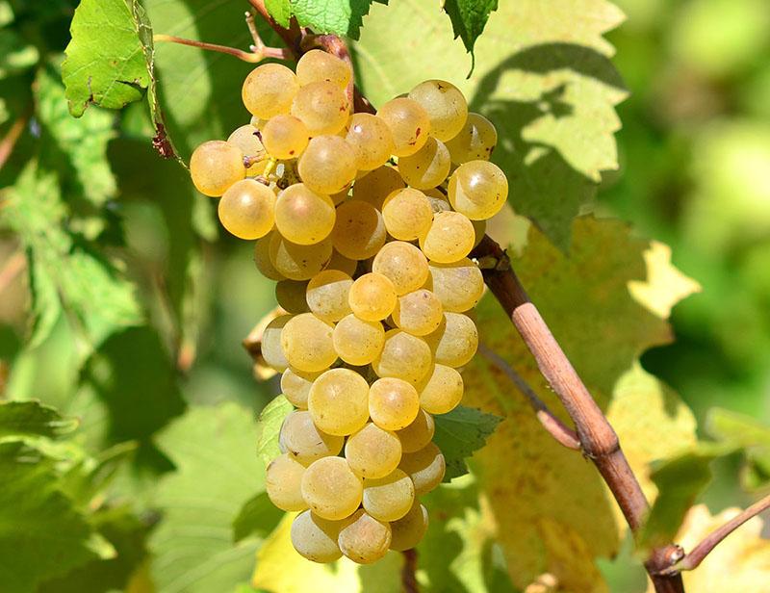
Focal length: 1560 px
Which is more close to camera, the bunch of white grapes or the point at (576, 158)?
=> Comparing the bunch of white grapes with the point at (576, 158), the nearer to the camera is the bunch of white grapes.
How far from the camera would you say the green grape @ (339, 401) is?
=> From the viewpoint of this photo, the green grape @ (339, 401) is 14.9 inches away.
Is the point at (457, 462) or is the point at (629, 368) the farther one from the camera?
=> Looking at the point at (457, 462) and the point at (629, 368), the one further back is the point at (629, 368).
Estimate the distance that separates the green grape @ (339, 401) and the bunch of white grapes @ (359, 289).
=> The vector from the green grape @ (339, 401) to the bunch of white grapes @ (359, 289) has a length of 1.1 inches.
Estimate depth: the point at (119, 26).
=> The image puts the point at (119, 26) at a depth of 16.1 inches.
